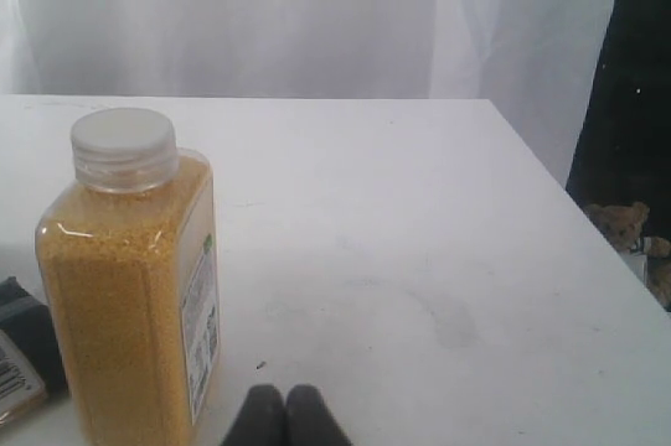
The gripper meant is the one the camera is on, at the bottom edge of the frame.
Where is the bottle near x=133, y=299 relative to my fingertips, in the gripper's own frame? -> 0.056 metres left; 0.021 metres down; 0.122 metres forward
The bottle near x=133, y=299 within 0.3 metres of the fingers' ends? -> yep
